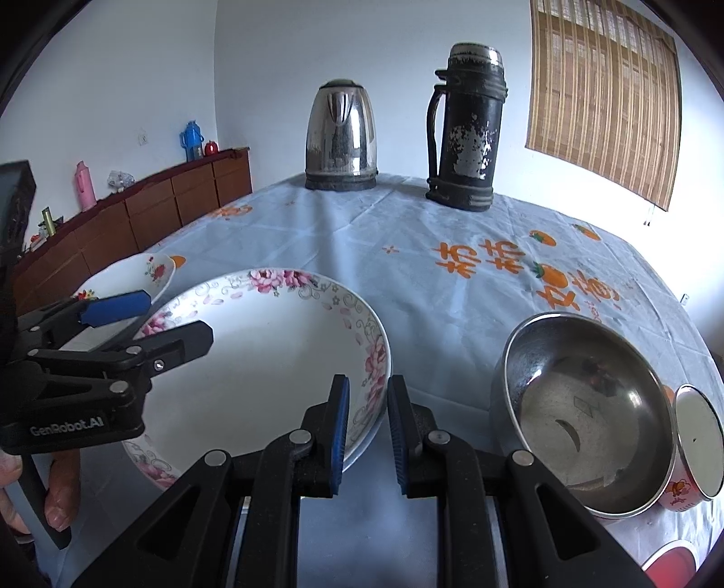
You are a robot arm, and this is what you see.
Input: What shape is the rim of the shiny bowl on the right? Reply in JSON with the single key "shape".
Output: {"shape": "round"}
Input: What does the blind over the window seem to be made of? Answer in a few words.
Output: Bamboo or thin wooden slats
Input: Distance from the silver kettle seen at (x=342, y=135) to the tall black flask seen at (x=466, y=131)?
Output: Around 24.0 centimetres
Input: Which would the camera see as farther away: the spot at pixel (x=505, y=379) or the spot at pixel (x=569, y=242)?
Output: The spot at pixel (x=569, y=242)
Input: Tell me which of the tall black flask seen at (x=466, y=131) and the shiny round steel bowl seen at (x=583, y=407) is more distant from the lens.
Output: The tall black flask
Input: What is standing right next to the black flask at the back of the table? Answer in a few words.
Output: A silver kettle
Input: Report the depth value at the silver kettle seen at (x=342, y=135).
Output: Around 47.1 centimetres
